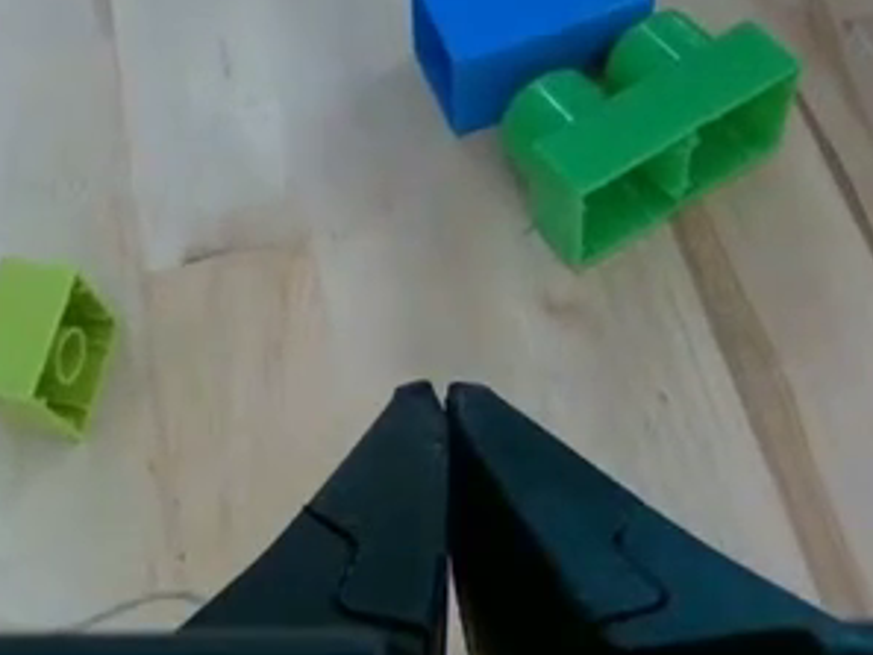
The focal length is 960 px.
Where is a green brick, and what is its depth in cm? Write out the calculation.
Location: (42, 330)
Edge pixels: (12, 422), (64, 266)
Apparent size = √((64 - 12)² + (422 - 266)²) = 164 px
Physical size ≈ 3.6 cm
Depth = focal length · physical size / apparent size = 960 · 3.6 / 164 = 21.1 cm
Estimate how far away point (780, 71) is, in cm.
21.7
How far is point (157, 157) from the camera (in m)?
0.26
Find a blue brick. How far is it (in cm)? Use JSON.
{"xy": [527, 4], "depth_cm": 23.4}
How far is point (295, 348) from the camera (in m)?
0.23
